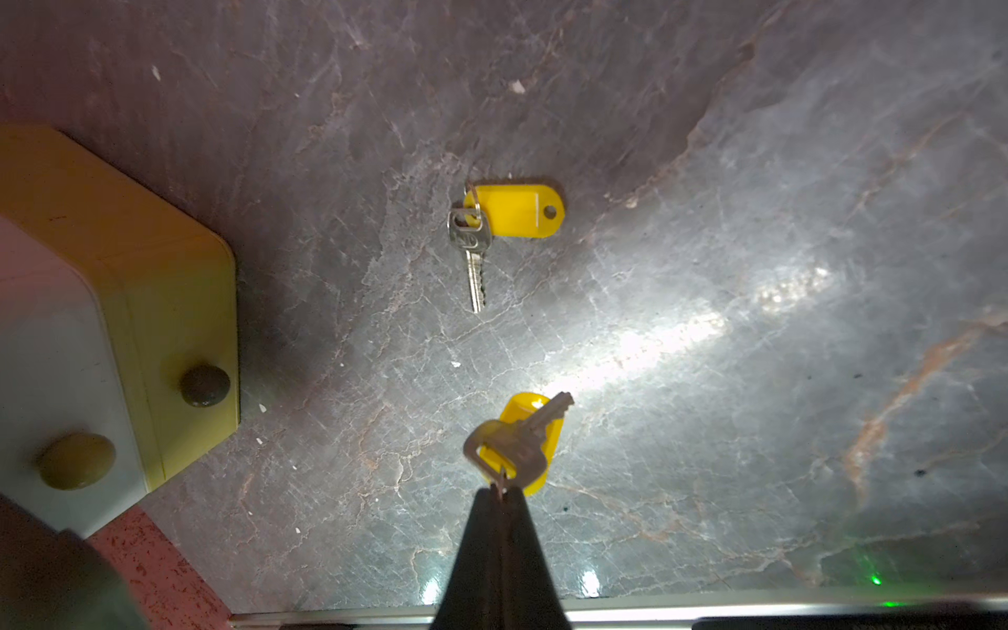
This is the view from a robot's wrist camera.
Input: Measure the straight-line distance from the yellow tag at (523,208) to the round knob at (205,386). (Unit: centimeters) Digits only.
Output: 26.2
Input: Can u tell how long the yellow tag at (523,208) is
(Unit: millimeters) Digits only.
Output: 38
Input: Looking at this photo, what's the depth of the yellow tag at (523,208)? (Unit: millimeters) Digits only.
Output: 161
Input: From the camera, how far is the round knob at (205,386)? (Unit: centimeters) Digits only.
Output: 25.7
